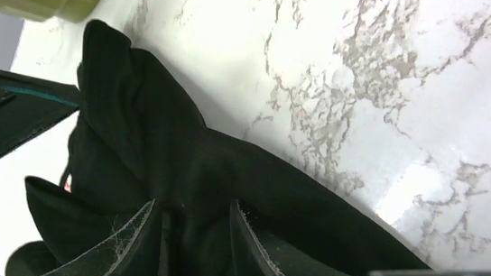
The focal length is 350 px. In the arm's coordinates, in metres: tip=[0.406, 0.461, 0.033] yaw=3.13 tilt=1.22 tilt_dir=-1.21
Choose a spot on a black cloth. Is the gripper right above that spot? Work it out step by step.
Black cloth: at (143, 146)
Going straight down, the gripper lands at: (218, 210)
Gap right in the picture ~ -0.054 m
Gap up in the picture ~ 0.039 m
Picture right, in the arm's axes = (cos(yaw), sin(yaw)) = (cos(3.13), sin(3.13)) = (-1.000, 0.012)
Picture up, in the arm's axes = (-sin(yaw), cos(yaw)) = (-0.012, -1.000)
Move = gap right * picture right + gap up * picture up = -0.054 * (-1.000, 0.012) + 0.039 * (-0.012, -1.000) = (0.054, -0.040) m
Goal = tip + move = (0.406, 0.461) + (0.054, -0.040) = (0.460, 0.421) m
Distance to move = sqrt(0.054**2 + (-0.040)**2) = 0.067 m
Lined up (within 0.02 m)? 0.067 >= 0.02, so no
